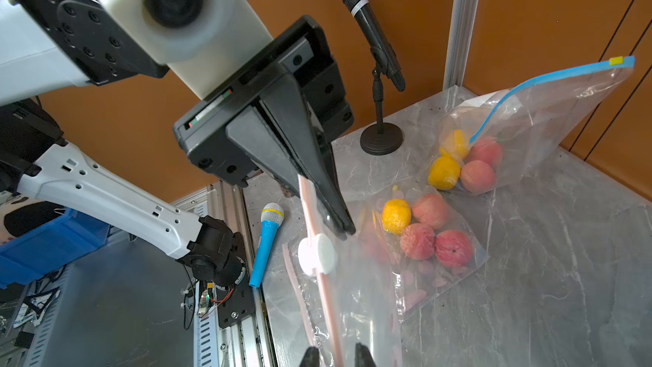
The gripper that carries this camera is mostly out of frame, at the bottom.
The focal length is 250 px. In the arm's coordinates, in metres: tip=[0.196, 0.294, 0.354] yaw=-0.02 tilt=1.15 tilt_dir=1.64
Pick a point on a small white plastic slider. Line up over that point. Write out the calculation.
Small white plastic slider: at (318, 253)
Going straight down, the gripper lands at: (338, 360)
Gap right in the image ≈ -0.006 m
Gap up in the image ≈ 0.034 m
Image right, in the arm's axes = (cos(yaw), sin(yaw)) = (cos(-0.02), sin(-0.02)) = (1.000, -0.020)
Image up, in the arm's axes = (-sin(yaw), cos(yaw)) = (0.020, 1.000)
Move = gap right * image right + gap up * image up = -0.006 * (1.000, -0.020) + 0.034 * (0.020, 1.000) = (-0.005, 0.034) m
Target = tip + move = (0.196, 0.294) + (-0.005, 0.034) = (0.191, 0.328) m
Distance to move = sqrt((-0.005)^2 + 0.034^2) = 0.034 m
Lined up before the move (within 0.02 m)? 0.034 >= 0.02, so no
